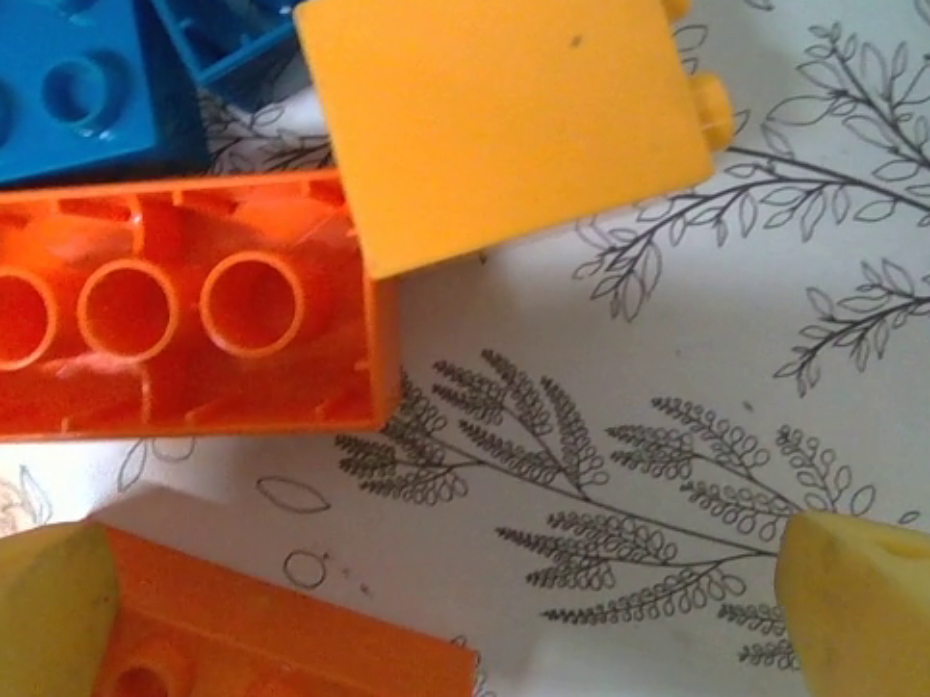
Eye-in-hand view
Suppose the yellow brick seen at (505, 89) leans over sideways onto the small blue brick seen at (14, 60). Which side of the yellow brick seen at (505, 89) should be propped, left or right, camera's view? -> left
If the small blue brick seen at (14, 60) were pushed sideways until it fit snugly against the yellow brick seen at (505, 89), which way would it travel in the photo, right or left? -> right
